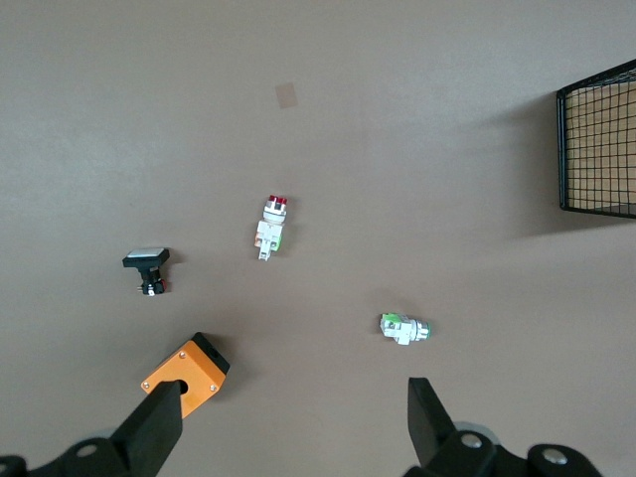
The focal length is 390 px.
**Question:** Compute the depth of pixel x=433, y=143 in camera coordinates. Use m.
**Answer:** 0.504

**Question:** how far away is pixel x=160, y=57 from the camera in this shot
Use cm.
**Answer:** 48.6

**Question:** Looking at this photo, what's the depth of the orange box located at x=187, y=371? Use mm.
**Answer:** 485

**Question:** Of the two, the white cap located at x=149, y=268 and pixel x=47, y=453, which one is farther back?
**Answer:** pixel x=47, y=453

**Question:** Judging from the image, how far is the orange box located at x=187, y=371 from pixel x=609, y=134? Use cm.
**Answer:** 61.8

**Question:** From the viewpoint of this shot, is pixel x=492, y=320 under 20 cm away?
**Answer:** no

